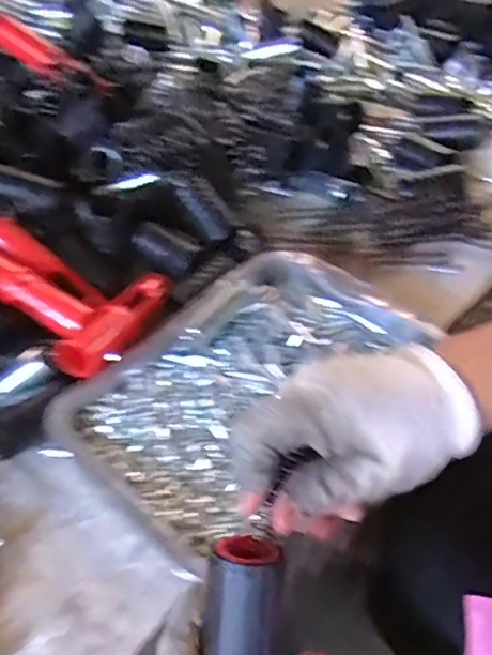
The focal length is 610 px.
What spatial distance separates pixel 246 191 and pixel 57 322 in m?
0.25

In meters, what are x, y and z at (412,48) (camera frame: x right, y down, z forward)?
(0.222, -0.373, 0.835)

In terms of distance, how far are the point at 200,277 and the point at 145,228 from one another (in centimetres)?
7.7

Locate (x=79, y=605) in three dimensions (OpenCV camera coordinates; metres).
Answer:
(-0.099, 0.165, 0.358)

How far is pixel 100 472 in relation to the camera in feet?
1.27

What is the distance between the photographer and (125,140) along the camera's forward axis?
0.56m

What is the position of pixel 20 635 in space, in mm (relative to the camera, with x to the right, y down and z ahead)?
(-130, 177, 346)

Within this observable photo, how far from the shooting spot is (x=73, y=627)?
1.146ft

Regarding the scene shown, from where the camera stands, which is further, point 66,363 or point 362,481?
point 66,363

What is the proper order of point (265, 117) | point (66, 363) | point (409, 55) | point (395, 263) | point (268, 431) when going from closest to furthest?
point (268, 431)
point (66, 363)
point (395, 263)
point (265, 117)
point (409, 55)

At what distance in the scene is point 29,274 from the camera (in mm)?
476

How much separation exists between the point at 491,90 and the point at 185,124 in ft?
1.32

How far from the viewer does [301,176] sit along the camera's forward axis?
2.056 feet

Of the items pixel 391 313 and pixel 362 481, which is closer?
pixel 362 481

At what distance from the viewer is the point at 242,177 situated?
0.62m

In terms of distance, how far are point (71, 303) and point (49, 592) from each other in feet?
0.69

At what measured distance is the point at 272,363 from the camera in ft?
1.51

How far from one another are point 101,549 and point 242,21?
0.78 meters

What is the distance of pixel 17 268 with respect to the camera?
1.570ft

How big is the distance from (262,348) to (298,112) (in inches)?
11.42

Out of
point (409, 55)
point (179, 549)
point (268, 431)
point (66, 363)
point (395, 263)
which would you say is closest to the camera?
point (268, 431)

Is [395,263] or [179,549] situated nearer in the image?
[179,549]

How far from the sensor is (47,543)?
38.7 centimetres
